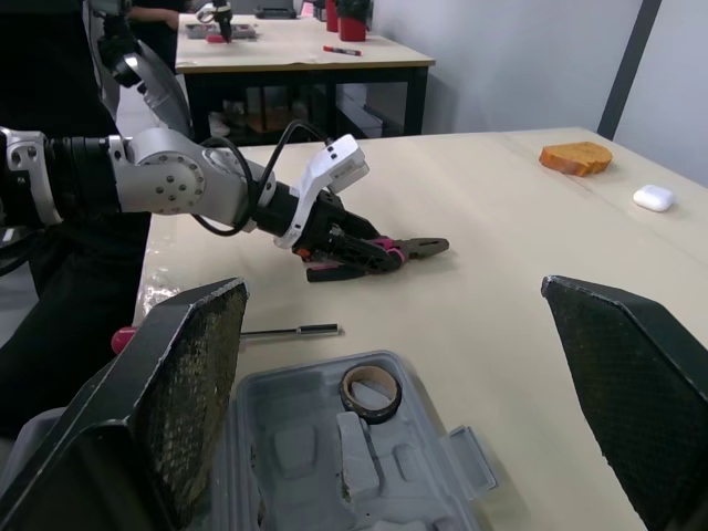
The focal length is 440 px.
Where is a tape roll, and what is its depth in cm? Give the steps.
Location: (365, 373)
Endpoints: (343, 376), (396, 408)
Apparent size = sqrt((396 - 343)^2 + (408 - 376)^2) = 62 px
Physical size: about 4.3 cm
Depth = focal length * physical size / apparent size = 440 * 4.3 / 62 = 30.5 cm
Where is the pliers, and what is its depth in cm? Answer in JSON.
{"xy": [418, 248], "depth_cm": 43.7}
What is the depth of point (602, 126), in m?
0.871
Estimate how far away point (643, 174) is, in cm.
70.5
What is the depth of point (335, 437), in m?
0.275
